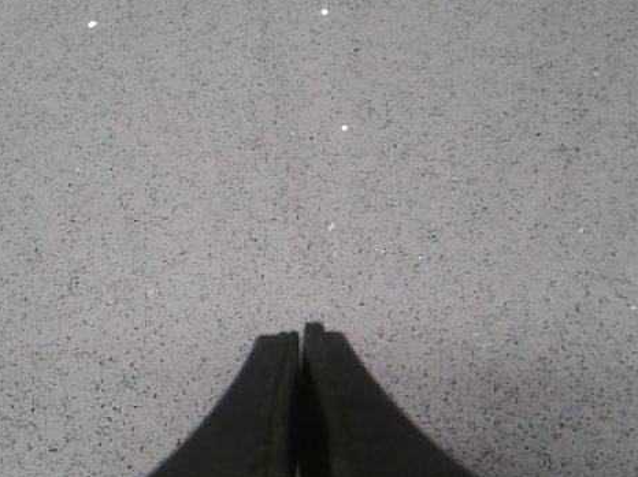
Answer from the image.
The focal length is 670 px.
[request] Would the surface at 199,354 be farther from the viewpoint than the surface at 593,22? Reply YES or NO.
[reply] NO
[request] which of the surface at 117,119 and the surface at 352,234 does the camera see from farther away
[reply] the surface at 117,119
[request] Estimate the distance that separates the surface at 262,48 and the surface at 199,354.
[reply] 23 cm
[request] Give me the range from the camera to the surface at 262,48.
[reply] 49 cm
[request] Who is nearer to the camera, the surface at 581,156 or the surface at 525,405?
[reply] the surface at 525,405
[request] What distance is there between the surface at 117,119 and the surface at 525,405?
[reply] 33 cm
